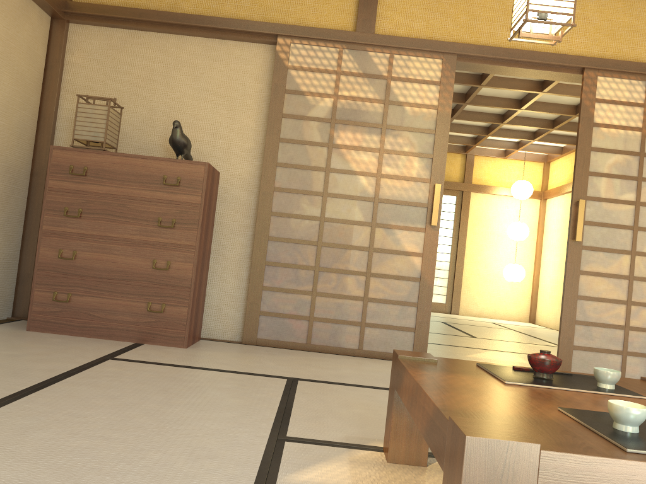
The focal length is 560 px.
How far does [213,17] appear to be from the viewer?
4.14 meters

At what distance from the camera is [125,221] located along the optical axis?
356cm

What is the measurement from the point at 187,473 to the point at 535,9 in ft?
7.74

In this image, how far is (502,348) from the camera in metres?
5.43

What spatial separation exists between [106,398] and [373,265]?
7.35 ft

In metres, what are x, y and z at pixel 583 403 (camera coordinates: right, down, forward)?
(0.66, 0.41, 1.42)

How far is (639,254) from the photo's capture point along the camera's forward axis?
4032 mm

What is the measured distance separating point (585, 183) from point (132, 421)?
347 centimetres

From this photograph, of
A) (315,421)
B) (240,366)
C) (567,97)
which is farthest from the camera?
(567,97)

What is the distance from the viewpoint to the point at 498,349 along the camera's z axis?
5336 mm

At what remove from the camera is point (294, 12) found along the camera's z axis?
4212 mm

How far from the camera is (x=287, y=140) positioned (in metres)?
4.07

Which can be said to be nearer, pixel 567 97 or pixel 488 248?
pixel 567 97

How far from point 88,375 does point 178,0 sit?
2.95 metres

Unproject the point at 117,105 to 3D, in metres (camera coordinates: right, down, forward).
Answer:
(-1.54, -1.02, 4.18)

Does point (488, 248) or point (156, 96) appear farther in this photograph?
point (488, 248)

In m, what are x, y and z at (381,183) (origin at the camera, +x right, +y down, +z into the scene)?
(0.42, -0.42, 4.06)

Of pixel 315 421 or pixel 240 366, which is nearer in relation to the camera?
pixel 315 421

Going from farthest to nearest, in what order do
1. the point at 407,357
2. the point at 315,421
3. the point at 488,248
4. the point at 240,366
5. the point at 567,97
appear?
the point at 488,248 → the point at 567,97 → the point at 240,366 → the point at 315,421 → the point at 407,357

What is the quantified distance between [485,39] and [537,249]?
21.5 feet

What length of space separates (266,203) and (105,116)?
1219 mm

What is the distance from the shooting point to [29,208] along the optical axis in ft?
13.5

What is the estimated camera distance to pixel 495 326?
8.15 m
